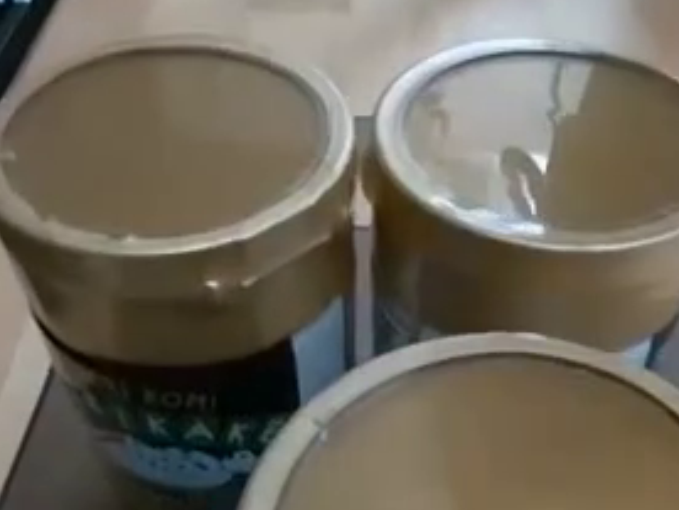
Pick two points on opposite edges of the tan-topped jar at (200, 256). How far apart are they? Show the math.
Actual span ≈ 5.3 cm
Edges: (42, 324), (350, 193)
Apparent span = √((350 - 42)² + (324 - 193)²) = 335 px
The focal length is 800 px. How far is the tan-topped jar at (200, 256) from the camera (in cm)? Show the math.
Distance = focal length · actual span / apparent span = 800 · 5.3 / 335 = 12.7 cm
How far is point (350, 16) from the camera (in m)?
0.379
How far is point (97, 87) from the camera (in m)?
0.135
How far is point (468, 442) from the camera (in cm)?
8.9
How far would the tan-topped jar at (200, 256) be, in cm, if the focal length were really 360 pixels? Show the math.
Distance = focal length · actual span / apparent span = 360 · 5.3 / 335 = 5.7 cm
